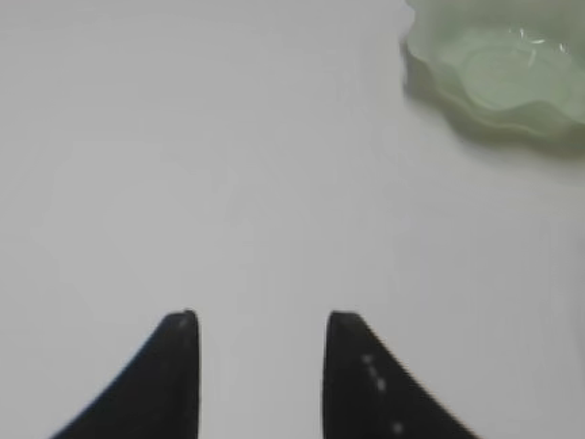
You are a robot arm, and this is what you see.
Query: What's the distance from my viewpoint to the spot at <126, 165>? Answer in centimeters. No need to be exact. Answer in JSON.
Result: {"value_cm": 47}
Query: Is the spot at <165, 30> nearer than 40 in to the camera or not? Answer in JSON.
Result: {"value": true}
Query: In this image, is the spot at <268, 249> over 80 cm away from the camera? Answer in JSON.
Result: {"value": false}
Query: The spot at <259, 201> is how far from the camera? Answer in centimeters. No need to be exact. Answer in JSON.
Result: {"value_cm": 46}
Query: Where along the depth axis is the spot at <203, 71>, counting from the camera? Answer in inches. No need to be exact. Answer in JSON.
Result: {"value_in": 22}
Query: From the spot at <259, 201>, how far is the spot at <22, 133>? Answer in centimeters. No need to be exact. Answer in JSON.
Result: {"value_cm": 19}
